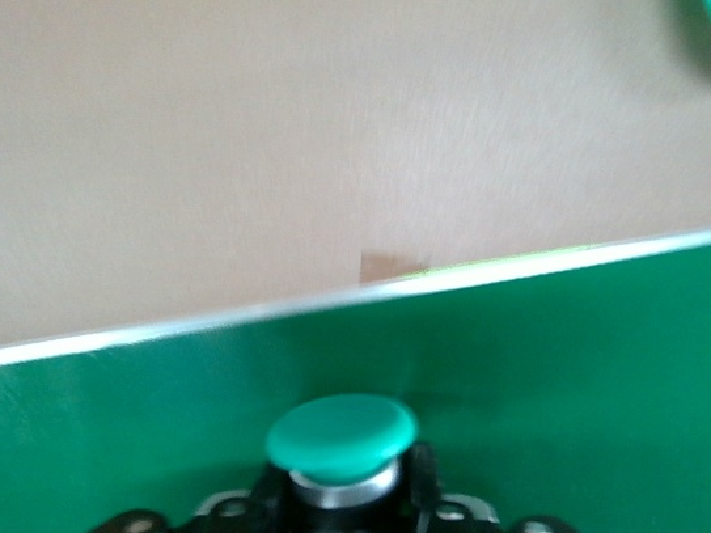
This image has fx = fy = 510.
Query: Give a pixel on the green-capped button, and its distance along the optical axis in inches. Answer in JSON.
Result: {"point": [341, 439], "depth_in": 5}
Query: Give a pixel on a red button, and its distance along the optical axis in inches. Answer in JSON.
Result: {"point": null, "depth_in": null}
